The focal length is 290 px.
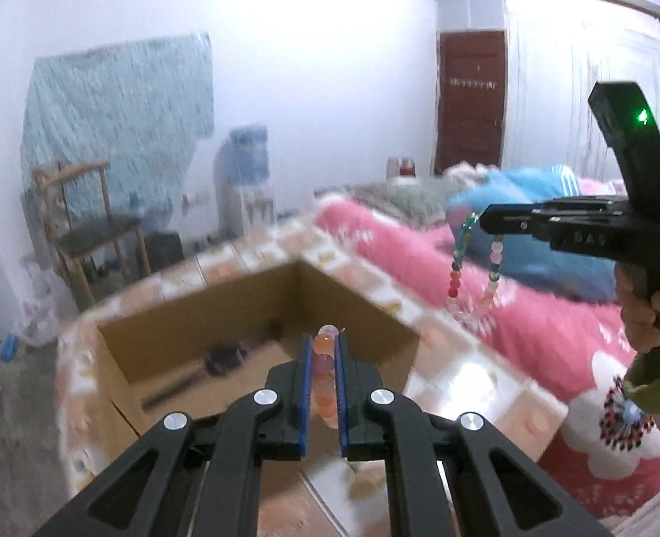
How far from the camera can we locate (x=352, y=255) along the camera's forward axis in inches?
22.68

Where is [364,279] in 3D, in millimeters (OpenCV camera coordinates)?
(62, 19, 511)

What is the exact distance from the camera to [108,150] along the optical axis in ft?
4.05

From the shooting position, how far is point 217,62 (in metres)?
1.40

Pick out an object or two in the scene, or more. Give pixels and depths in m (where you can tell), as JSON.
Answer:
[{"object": "open cardboard box", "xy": [246, 319], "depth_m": 0.380}, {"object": "orange-pink bead bracelet", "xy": [324, 381]}]

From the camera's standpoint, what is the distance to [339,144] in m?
2.15

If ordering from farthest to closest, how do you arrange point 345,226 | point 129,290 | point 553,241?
1. point 345,226
2. point 129,290
3. point 553,241

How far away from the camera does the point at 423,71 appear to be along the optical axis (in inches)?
90.84

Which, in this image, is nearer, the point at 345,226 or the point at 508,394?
the point at 508,394

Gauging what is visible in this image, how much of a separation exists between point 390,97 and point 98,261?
102.14 inches

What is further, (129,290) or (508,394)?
(129,290)

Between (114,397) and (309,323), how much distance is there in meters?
0.29

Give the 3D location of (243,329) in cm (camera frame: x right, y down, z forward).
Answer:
(-12.0, 8.4, 38.2)

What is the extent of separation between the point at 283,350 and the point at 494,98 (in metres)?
2.84

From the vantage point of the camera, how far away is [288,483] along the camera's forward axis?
21.5 centimetres

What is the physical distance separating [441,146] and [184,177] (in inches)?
96.55

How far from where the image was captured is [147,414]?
0.850ft

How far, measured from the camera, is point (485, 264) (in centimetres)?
55.4
